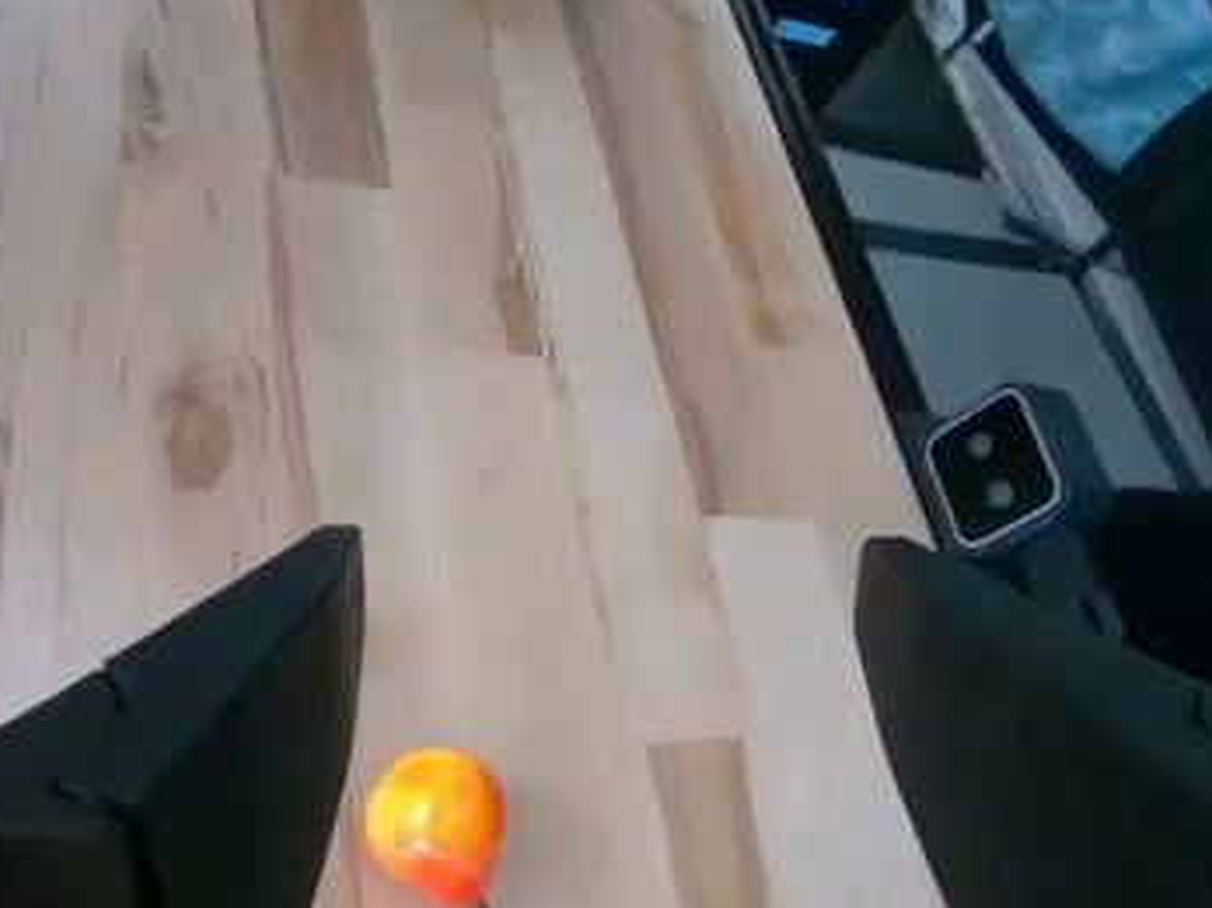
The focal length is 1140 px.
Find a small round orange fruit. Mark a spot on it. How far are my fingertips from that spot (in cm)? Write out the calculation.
Where the fingertips would meet: at (618, 605), depth ~ 11.0 cm
Small round orange fruit: at (441, 801), depth ~ 25.3 cm
Forward = object depth - fingertip depth = 25.3 - 11.0 = 14.3 cm
Right of the fingertips ~ -2.6 cm
Down from the fingertips ~ 6.9 cm
Distance = sqrt(forward**2 + right**2 + down**2) = sqrt(14.3**2 + (-2.6)**2 + 6.9**2) = 16.1 cm
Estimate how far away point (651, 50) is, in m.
0.495
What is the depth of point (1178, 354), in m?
2.038
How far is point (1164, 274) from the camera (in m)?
2.066
